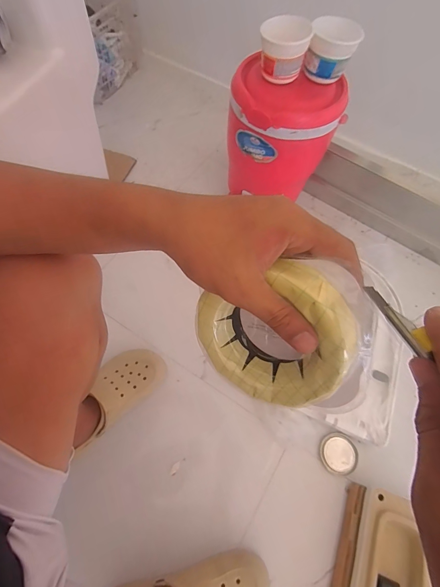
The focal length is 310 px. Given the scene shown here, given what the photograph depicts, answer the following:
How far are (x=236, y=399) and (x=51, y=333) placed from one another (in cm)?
50.4

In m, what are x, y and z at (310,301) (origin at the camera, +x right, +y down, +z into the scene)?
(0.059, 0.005, 0.212)

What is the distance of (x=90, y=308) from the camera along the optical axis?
315 millimetres

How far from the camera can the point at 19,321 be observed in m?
0.26

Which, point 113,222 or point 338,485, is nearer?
point 113,222

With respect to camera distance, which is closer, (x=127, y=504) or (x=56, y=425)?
(x=56, y=425)

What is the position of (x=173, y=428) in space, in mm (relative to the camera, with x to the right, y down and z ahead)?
(-156, 442, 1029)

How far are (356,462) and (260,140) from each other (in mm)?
677

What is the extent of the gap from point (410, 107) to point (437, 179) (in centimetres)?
23.3

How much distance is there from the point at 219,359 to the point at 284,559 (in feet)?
1.75

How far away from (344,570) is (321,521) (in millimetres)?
73

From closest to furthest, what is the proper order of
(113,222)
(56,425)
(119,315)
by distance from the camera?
(113,222) → (56,425) → (119,315)

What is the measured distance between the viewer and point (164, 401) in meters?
1.03

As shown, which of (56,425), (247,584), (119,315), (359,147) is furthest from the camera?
(359,147)

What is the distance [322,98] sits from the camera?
60.5cm

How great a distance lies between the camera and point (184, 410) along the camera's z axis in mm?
1021

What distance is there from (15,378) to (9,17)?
24.39 inches

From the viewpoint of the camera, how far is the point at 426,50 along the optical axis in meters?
0.88

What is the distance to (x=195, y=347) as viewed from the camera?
752mm

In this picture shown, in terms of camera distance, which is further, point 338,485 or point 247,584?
point 338,485

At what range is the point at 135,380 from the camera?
25.05 inches

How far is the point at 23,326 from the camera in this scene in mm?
263

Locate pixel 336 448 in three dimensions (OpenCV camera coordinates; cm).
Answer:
(23.8, 31.7, 66.2)
